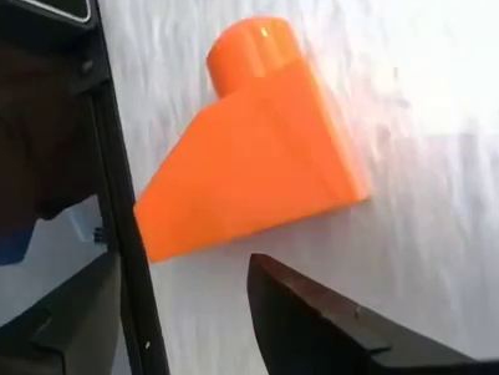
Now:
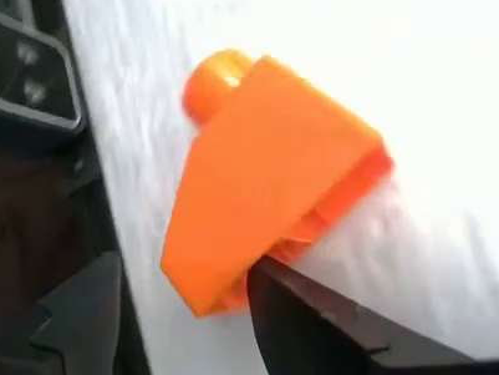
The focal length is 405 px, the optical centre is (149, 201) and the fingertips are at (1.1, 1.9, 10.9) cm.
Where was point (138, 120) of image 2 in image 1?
[151, 22]
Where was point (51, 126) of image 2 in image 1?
[60, 18]
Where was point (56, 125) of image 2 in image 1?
[66, 18]
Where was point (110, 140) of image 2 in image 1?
[120, 41]
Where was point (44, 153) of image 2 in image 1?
[52, 49]
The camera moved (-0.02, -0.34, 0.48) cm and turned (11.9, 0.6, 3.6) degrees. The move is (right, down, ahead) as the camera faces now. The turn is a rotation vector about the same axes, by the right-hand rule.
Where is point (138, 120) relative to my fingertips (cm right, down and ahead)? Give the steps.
Same point in image 1: (151, 22)
Lens distortion: small
With the camera's turn undone = (151, 22) rotated by (-11.9, -0.6, -3.6) degrees = (139, 116)
Disparity in y = 116 - 120 = -4 px, too small to triangulate
Depth by eye ~ 16.3 cm
Right of the camera = (x - centre x) * depth / focal length = (138 - 149) * 16.3 / 405 = -0.4 cm
Down from the camera = (y - centre y) * depth / focal length = (120 - 201) * 16.3 / 405 = -3.3 cm
Offset = (right, down, depth) - fingertips = (-0.4, -3.3, 16.3) - (1.1, 1.9, 10.9) = (-1.5, -5.2, 5.4) cm
Between the fingers? no
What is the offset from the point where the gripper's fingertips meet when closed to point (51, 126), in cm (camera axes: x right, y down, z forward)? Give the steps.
Same point in image 1: (60, 18)
Lens distortion: small
With the camera's turn undone = (60, 18) rotated by (-11.9, -0.6, -3.6) degrees = (53, 117)
Disparity in y = 117 - 126 = -9 px, too small to triangulate
Depth by eye ~ 15.5 cm
Right of the camera = (x - centre x) * depth / focal length = (51 - 149) * 15.5 / 405 = -3.8 cm
Down from the camera = (y - centre y) * depth / focal length = (126 - 201) * 15.5 / 405 = -2.9 cm
Offset = (right, down, depth) - fingertips = (-3.8, -2.9, 15.5) - (1.1, 1.9, 10.9) = (-4.9, -4.8, 4.6) cm
Between the fingers? no
